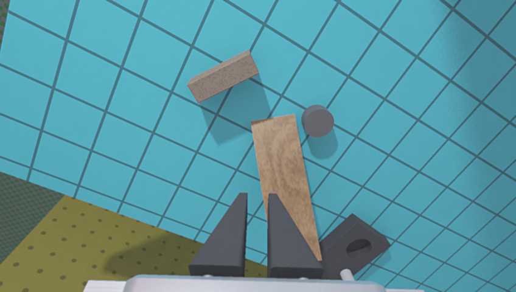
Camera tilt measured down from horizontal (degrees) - 64°
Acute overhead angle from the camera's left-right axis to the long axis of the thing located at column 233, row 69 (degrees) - 25°
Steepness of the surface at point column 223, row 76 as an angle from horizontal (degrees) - 0°
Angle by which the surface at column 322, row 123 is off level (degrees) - 0°
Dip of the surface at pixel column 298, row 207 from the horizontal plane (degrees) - 34°
